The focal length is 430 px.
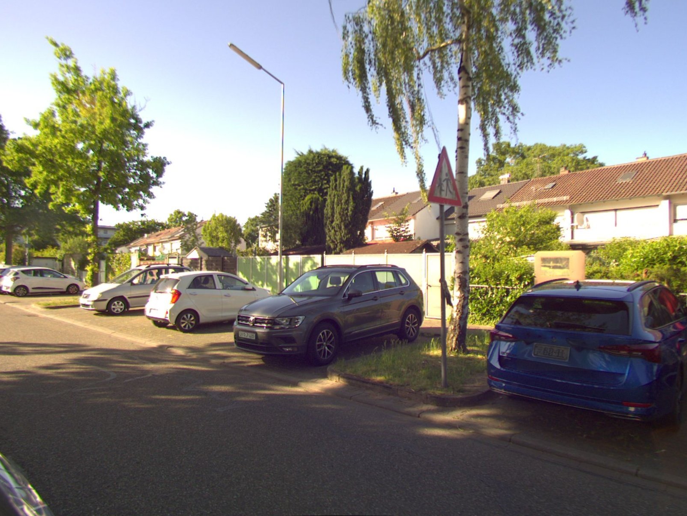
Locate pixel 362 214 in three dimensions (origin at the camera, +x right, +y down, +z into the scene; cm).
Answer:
(71, -156, 1583)

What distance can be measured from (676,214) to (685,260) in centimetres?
1596

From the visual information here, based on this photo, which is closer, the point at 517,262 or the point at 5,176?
the point at 517,262

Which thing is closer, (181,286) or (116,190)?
(181,286)

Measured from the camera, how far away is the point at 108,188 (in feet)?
60.4

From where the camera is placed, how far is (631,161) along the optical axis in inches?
1096

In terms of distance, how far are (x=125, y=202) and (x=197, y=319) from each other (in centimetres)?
1084

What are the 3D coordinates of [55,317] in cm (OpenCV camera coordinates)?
(-938, 190, 1396)

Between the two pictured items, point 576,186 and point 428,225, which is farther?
point 428,225

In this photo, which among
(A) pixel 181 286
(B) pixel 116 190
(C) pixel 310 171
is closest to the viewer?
(A) pixel 181 286

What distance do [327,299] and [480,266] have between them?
6.09 meters

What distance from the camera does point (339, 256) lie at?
14.5 metres

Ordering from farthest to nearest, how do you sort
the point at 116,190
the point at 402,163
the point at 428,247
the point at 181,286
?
the point at 116,190 → the point at 428,247 → the point at 181,286 → the point at 402,163

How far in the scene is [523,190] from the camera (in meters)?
32.0

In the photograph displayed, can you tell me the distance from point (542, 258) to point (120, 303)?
43.7ft

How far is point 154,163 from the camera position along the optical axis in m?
18.9

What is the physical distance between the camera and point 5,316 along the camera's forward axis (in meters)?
14.2

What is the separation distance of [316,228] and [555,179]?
802 inches

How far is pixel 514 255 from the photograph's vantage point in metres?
11.0

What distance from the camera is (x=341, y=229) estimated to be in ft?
51.5

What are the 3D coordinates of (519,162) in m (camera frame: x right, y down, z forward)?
(18.94, -9.91, 45.98)

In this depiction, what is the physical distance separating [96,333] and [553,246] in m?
12.5

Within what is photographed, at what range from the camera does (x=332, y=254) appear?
15.9 meters
